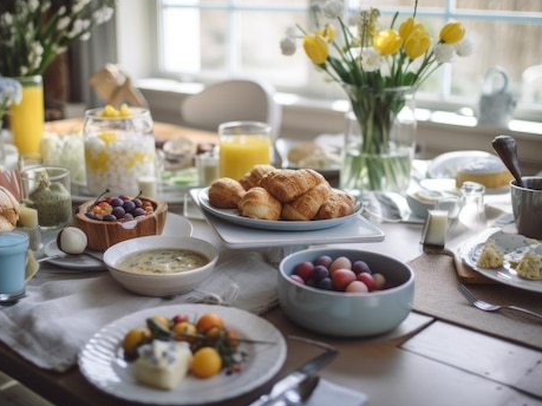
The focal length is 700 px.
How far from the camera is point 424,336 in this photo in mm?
1043

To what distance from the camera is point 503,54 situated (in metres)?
2.80

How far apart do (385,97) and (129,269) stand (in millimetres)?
784

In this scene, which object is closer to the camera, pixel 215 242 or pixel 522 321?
pixel 522 321

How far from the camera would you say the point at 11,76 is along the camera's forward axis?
2147 mm

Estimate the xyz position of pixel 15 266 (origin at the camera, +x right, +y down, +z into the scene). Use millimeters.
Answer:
(-407, 101, 1125)

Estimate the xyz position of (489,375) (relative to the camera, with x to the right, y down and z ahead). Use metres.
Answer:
(0.29, 0.23, 0.93)

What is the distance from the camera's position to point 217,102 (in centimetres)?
282

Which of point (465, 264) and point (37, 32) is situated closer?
point (465, 264)

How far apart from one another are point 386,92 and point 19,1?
1.22m

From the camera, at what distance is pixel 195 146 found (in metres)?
2.15

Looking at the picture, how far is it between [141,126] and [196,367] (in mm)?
934

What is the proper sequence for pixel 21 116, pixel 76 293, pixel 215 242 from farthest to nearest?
pixel 21 116 > pixel 215 242 > pixel 76 293

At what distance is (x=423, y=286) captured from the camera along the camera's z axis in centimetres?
122

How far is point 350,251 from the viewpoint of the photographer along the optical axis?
1.16 m

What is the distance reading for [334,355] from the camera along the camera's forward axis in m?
0.94

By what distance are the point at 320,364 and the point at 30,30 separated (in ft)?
5.34

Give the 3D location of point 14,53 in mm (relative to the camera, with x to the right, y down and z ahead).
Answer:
(-776, -452, 2122)

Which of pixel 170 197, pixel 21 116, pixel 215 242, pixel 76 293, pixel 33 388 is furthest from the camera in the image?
pixel 21 116

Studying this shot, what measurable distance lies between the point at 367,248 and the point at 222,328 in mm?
537

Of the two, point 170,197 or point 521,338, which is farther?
point 170,197

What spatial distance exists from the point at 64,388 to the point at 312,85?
105 inches

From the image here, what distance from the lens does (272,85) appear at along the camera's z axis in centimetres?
358
